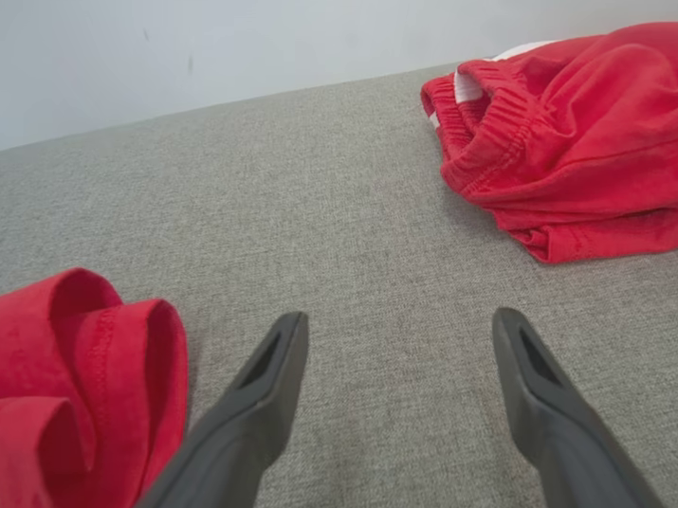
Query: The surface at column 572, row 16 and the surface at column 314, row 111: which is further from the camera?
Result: the surface at column 572, row 16
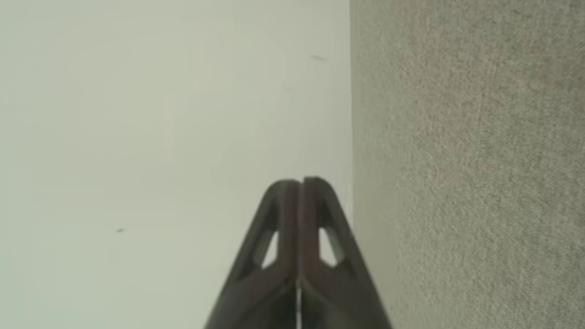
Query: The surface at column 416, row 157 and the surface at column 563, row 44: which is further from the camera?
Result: the surface at column 416, row 157
